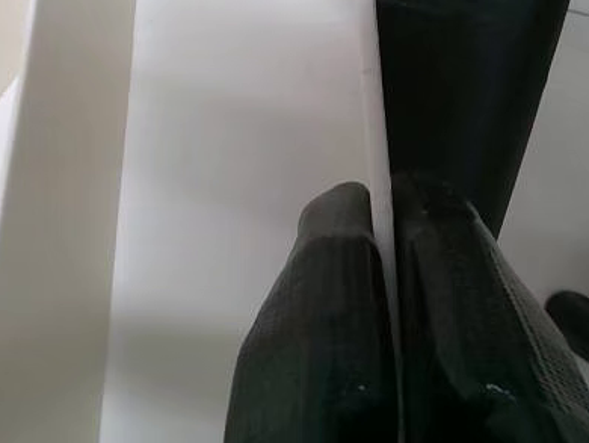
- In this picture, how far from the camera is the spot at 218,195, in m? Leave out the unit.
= 0.16
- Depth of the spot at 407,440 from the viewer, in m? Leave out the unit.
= 0.07
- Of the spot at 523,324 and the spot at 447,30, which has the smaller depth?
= spot at 523,324
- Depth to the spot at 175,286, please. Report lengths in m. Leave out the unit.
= 0.15
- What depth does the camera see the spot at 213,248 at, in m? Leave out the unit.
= 0.15
